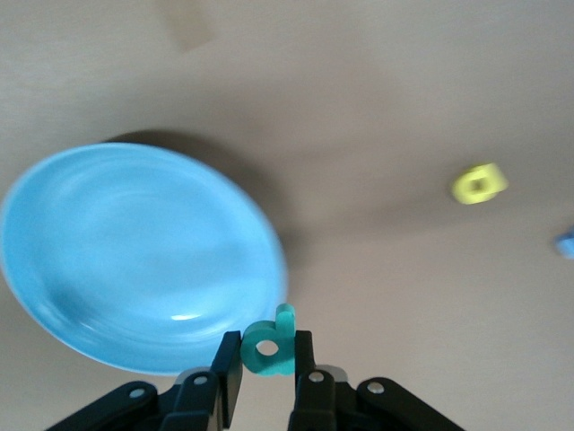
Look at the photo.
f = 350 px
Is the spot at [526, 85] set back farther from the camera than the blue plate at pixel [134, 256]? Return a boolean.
False
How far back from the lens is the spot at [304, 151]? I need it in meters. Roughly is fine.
The distance from the camera to the spot at [304, 151] is 0.23 m.
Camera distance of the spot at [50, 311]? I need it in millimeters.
Measured from the camera, the spot at [50, 311] is 268 mm away.
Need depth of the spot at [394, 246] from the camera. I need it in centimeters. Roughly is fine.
Along the camera's viewing axis, the spot at [394, 246] is 26 cm out.
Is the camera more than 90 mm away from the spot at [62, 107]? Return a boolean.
True
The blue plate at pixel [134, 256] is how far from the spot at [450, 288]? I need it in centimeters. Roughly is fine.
The distance from the spot at [450, 288] to the blue plate at pixel [134, 256] is 25 cm.
